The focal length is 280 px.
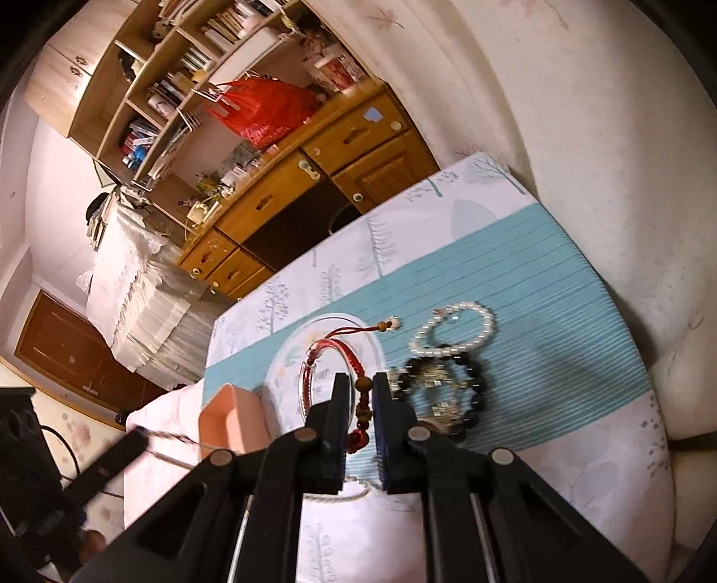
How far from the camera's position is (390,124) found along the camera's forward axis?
0.728m

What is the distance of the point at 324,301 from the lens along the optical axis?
1.273 feet

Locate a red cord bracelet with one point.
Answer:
[345, 354]

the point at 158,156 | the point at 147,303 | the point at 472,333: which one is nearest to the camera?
the point at 472,333

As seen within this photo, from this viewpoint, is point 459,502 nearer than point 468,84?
Yes

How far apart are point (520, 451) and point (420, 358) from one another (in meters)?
0.122

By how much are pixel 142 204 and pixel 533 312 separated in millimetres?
1612

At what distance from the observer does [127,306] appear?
4.180ft

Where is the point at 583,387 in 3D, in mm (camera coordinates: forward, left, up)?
(156, -176, -62)

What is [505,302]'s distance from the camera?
23.2 cm

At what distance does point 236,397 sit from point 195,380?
1.921 meters

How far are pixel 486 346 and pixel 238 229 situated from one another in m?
1.065

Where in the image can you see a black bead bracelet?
[448, 386]

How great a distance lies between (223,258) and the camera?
1131 millimetres

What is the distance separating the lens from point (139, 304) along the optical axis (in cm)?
122.0

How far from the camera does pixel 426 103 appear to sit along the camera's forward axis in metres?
0.419

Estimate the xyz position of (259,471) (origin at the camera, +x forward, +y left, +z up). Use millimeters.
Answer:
(69, 30, -49)

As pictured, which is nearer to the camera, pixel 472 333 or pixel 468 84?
pixel 472 333

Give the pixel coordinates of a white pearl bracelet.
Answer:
(457,332)

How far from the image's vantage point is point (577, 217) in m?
0.181
